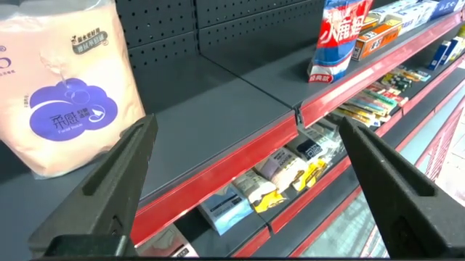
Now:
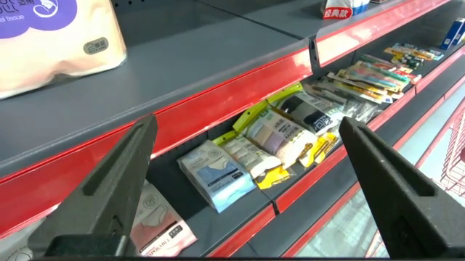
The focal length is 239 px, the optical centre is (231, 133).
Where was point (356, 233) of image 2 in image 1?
[347, 244]
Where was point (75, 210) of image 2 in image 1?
on the gripper
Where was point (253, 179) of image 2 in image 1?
[250, 204]
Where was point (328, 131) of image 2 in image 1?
[318, 158]
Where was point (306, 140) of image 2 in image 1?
[299, 167]
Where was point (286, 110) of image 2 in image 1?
hidden
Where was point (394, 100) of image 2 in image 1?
[381, 123]
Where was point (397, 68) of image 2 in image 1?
[386, 90]
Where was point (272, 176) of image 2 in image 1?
[268, 200]
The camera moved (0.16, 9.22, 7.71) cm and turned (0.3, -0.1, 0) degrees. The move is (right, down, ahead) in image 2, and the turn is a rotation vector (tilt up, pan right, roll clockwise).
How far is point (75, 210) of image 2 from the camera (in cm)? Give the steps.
Match in image 1: it moves with the camera, so can't triangulate
Depth ≈ 7.5 cm
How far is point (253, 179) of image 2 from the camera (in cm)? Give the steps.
Match in image 1: (250, 204)
Lens distortion: small
Without the rotation = (250, 204) rotated by (-0.3, 0.1, 0) degrees = (250, 205)
Shift in y = 205 − 179 = 26 px
Pixels from centre = 205 − 133 = 72 px
Depth = (focal length × move down − pixels from centre × move ahead) ÷ shift = (239 × 9.22 − 72 × 7.71) ÷ 26 = (2203.58 − 555.12) ÷ 26 = 1648.46 ÷ 26 = 63.4 cm
